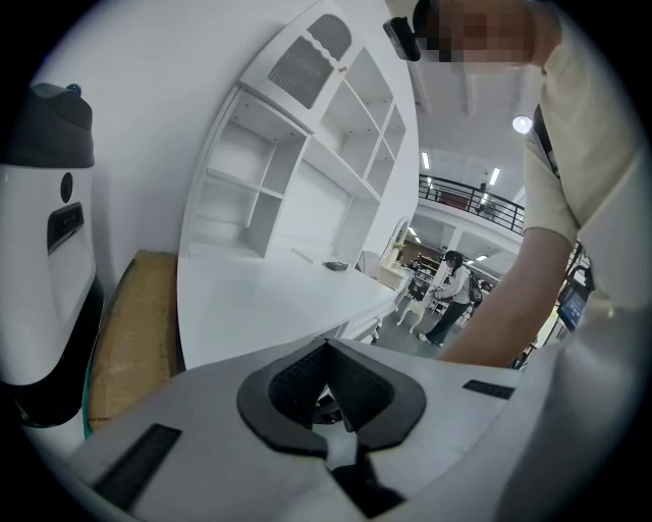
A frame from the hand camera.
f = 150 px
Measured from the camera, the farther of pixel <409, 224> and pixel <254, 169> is pixel <409, 224>.
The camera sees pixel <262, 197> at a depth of 60.9 centimetres.
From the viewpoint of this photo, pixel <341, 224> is 118.9 centimetres away.
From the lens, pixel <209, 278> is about 32.4 centimetres away.
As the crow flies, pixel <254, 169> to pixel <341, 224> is 75.4 centimetres.
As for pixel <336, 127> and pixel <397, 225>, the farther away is pixel <397, 225>.
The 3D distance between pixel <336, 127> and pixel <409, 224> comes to 226.3 centimetres.
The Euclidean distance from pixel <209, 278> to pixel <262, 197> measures 42.9 centimetres.
